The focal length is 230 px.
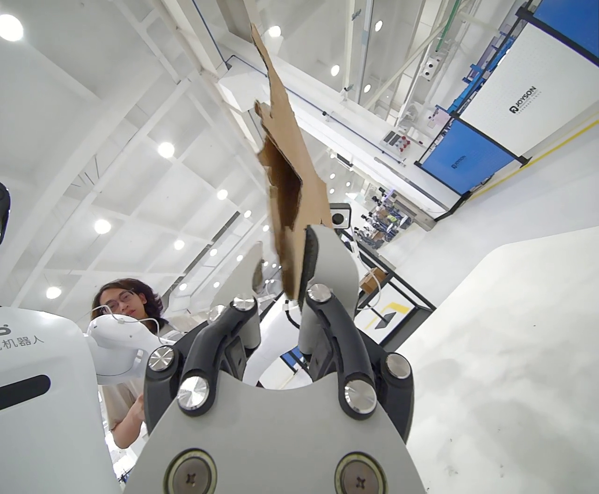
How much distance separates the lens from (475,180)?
10.819ft

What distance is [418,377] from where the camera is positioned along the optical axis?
0.414 meters

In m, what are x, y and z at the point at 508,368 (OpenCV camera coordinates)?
(0.292, 0.165, 0.266)

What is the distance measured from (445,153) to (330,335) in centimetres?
434.3

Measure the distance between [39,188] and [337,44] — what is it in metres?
5.076

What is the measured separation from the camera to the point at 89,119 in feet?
8.000

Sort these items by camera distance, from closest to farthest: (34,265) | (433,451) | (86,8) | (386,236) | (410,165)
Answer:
(433,451)
(86,8)
(34,265)
(410,165)
(386,236)

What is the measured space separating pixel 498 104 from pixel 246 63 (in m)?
3.193

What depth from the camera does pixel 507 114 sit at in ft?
7.740

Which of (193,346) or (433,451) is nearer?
(193,346)

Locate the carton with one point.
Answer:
(285,187)

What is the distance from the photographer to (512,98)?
220.9cm

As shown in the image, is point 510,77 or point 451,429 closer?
point 451,429

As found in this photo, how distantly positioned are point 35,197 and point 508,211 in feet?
16.804

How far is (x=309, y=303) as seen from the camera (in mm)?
86

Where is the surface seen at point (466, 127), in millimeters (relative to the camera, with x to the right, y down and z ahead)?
(2436, -1535, 2835)

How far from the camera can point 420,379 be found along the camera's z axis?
1.332 ft

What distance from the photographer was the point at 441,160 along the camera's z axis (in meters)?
3.497
